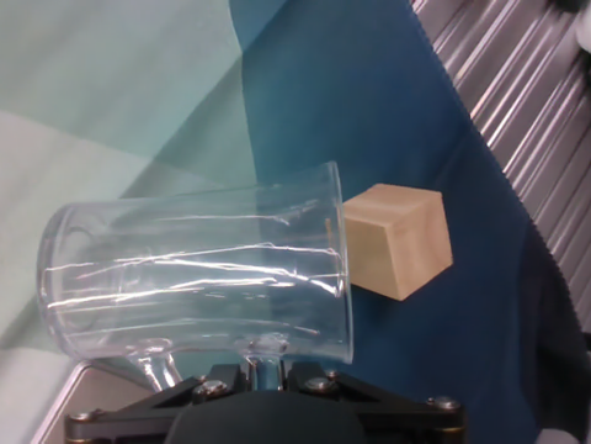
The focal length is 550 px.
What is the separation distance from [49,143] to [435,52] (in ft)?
1.037

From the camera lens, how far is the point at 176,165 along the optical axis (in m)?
0.336

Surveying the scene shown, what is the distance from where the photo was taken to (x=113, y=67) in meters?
0.303

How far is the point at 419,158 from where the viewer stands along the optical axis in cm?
47.2

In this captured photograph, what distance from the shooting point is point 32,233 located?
0.955 ft

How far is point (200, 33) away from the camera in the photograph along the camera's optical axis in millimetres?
331

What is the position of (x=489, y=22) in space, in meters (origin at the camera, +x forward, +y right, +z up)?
(0.502, 0.172, 0.177)

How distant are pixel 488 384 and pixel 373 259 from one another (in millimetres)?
283

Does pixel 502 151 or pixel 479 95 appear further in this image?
pixel 502 151

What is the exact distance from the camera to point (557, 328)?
603 mm

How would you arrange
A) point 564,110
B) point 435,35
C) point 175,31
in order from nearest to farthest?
point 175,31
point 435,35
point 564,110

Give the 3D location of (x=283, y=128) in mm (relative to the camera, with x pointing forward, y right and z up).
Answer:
(381, -8, 64)

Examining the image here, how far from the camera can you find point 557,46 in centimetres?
57.5

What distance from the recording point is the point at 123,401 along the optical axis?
1.065ft

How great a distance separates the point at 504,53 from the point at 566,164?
0.174m

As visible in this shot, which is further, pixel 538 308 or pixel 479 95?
pixel 538 308

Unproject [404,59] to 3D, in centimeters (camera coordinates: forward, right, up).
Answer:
(44.2, 8.6, 12.8)

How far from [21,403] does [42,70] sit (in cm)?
17.8

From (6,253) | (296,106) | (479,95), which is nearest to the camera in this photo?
(6,253)

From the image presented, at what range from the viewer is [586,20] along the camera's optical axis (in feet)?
1.911

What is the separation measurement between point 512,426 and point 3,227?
22.37 inches

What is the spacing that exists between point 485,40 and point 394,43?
0.388 feet

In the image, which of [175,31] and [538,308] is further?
[538,308]
